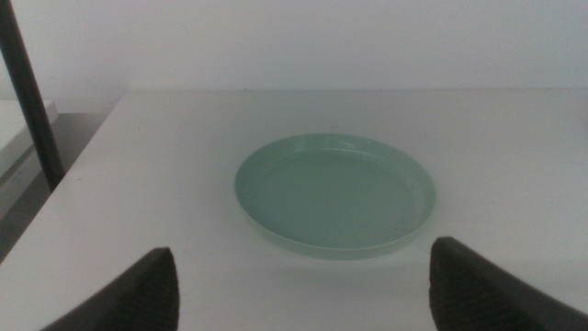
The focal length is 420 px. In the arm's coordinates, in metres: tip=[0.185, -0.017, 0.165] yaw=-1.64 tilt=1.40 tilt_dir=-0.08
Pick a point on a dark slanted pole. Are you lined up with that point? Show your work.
Dark slanted pole: pixel (29, 92)
Where the gripper would land if lowered straight down: below the picture
Error right in the picture ≈ -0.235 m
Error up in the picture ≈ 0.269 m
Picture right, in the arm's axes = (cos(yaw), sin(yaw)) = (cos(-1.64), sin(-1.64)) = (-0.069, -0.998)
Picture up, in the arm's axes = (-sin(yaw), cos(yaw)) = (0.998, -0.069)
Move = error right * picture right + error up * picture up = -0.235 * (-0.069, -0.998) + 0.269 * (0.998, -0.069) = (0.285, 0.216) m
New position = tip + move = (0.185, -0.017) + (0.285, 0.216) = (0.470, 0.199) m
Length of the move = sqrt(0.285^2 + 0.216^2) = 0.358 m
Lined up (within 0.02 m)? 0.358 >= 0.02, so no
